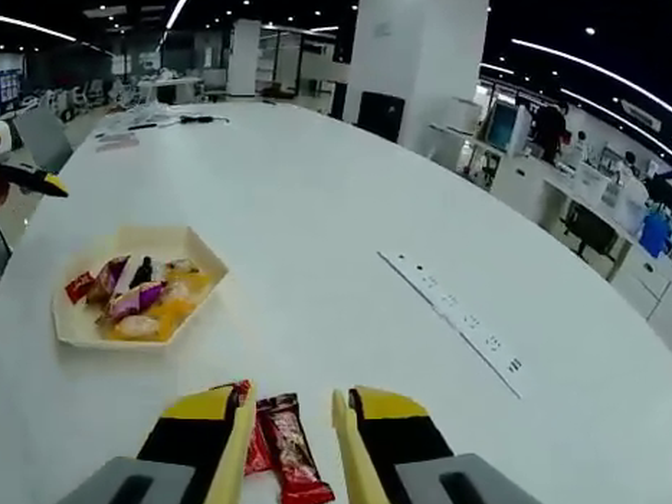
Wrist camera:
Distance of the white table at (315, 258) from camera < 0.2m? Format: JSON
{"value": false}

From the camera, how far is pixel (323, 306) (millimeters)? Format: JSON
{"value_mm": 345}

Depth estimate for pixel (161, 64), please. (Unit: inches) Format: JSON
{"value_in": 193.6}

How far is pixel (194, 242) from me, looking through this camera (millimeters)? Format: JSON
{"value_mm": 355}

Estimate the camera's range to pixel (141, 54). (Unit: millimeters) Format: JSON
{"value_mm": 4638}

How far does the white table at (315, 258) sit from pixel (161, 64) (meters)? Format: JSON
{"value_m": 7.134}

